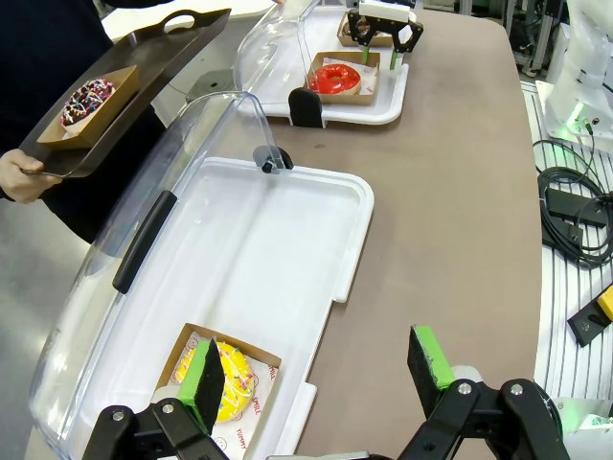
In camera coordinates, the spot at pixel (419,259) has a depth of 42.3 cm.
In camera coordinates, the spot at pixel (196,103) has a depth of 36.3 cm.
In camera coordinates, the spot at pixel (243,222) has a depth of 48.8 cm.
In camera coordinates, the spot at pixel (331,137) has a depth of 55.3 cm.
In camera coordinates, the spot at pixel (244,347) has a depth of 37.8 cm.
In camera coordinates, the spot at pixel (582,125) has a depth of 60.7 cm.
